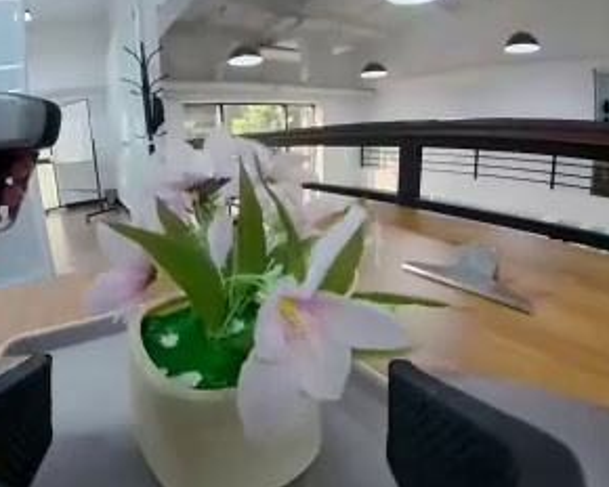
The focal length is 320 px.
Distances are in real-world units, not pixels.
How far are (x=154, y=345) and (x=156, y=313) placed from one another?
2.2cm

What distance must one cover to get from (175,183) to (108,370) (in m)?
0.18

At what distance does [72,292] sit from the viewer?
1.207ft

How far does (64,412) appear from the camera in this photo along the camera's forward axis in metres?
0.18

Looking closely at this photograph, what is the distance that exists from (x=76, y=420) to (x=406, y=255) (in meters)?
0.51

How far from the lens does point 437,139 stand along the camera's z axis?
33.86 inches

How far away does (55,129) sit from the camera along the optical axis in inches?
4.34

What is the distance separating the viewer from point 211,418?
0.13 m

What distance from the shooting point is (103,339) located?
267 millimetres

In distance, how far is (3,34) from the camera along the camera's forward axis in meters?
1.32

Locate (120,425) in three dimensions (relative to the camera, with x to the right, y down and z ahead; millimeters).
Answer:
(-119, 131, 182)

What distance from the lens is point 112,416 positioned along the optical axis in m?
0.19

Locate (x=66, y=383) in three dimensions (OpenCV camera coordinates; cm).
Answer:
(-18.7, 12.3, 20.4)

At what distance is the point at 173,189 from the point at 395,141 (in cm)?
91.9

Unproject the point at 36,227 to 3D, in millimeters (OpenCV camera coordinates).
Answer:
(-2040, -86, 1885)

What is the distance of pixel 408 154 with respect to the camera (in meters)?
0.94
